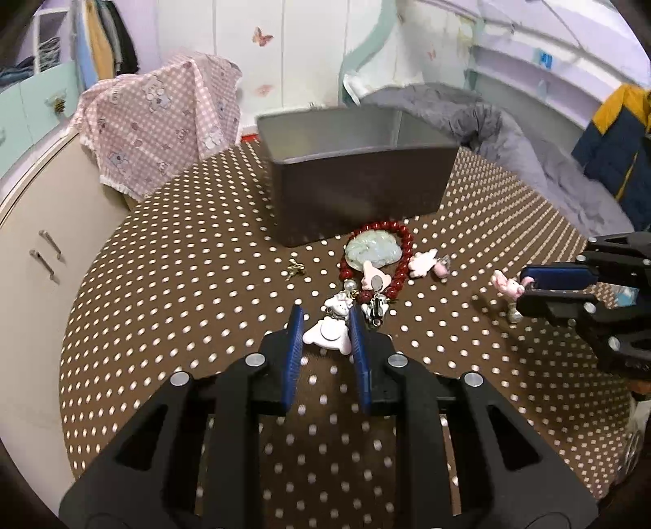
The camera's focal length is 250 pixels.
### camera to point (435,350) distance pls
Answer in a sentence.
The camera sees point (435,350) at a depth of 12.8 centimeters.

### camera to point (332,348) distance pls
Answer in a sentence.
The camera sees point (332,348) at a depth of 11.7 centimeters.

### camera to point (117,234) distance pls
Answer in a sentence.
The camera sees point (117,234) at a depth of 18.4 centimeters.

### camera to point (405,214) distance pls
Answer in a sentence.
The camera sees point (405,214) at a depth of 19.7 centimeters.

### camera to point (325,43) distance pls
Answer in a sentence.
The camera sees point (325,43) at a depth of 114.9 centimeters.

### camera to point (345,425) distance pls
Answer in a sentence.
The camera sees point (345,425) at a depth of 10.2 centimeters.

